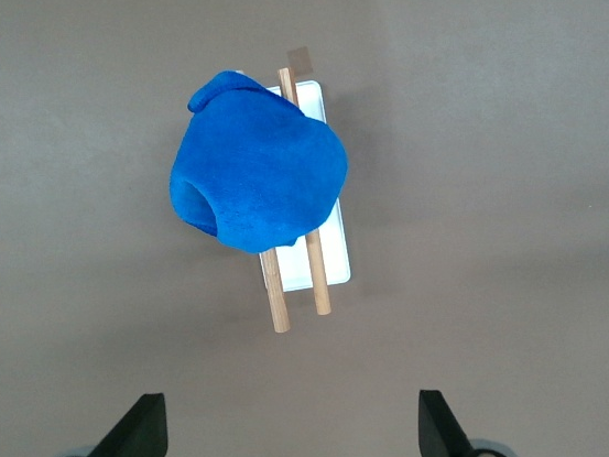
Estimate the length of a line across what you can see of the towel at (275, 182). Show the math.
Real size ≈ 14.0 cm
Endpoints: (186, 132), (328, 212)
Apparent size = √((328 - 186)² + (212 - 132)²) = 163 px
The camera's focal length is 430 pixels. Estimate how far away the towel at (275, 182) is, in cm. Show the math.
Distance = focal length × real size / apparent size = 430 × 14.0 / 163 = 36.9 cm
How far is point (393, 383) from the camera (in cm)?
55.6
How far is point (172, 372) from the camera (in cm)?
55.7
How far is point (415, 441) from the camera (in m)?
0.571
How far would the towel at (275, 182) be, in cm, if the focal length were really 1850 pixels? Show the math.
Distance = focal length × real size / apparent size = 1850 × 14.0 / 163 = 158.9 cm
